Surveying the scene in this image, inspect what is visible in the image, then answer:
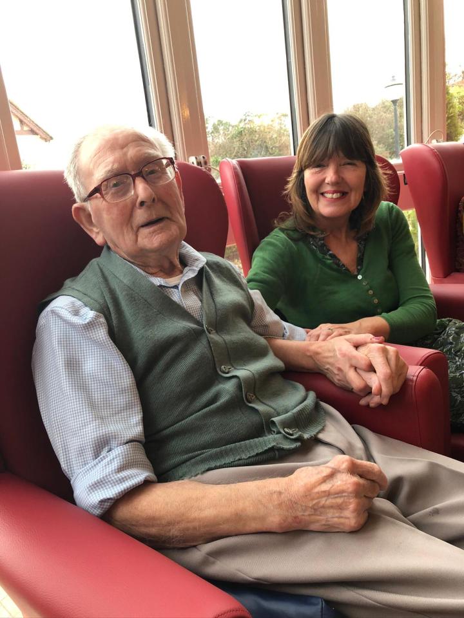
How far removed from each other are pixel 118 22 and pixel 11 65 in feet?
1.94

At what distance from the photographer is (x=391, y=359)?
45.9 inches

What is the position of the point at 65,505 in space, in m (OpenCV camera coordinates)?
(-0.28, 0.33, 0.88)

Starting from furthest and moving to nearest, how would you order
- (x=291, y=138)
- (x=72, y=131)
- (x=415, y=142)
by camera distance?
(x=415, y=142)
(x=291, y=138)
(x=72, y=131)

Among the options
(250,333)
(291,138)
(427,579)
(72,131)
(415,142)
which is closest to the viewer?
(427,579)

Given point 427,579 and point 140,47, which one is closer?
point 427,579

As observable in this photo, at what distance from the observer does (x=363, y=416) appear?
4.11 feet

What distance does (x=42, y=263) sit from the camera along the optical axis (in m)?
1.16

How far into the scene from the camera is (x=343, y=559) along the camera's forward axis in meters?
0.85

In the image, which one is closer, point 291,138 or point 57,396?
point 57,396

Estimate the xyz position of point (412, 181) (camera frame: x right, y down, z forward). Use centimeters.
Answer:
(83, -59, 244)

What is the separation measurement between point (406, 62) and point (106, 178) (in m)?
3.61

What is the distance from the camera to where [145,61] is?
2.47 meters

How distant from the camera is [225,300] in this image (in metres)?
1.28

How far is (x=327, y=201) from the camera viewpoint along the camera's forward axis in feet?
5.76

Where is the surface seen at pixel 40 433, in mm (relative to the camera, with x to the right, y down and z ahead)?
(-383, 250, 1055)

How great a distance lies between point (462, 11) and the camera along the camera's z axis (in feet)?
13.8

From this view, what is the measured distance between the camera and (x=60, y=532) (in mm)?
788

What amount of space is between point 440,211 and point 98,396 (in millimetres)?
1925

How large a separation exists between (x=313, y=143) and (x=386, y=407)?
96 centimetres

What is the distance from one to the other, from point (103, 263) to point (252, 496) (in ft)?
1.93

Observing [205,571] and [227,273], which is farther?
[227,273]

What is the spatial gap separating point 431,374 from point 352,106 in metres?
2.89
